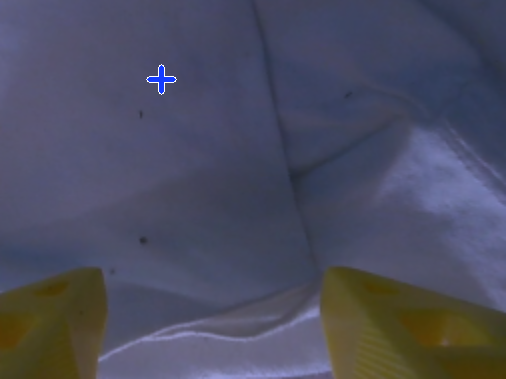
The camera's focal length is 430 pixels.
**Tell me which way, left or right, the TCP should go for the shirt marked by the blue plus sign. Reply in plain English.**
Should be left.

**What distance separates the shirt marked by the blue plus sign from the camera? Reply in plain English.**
Depth: 12.6 centimeters.

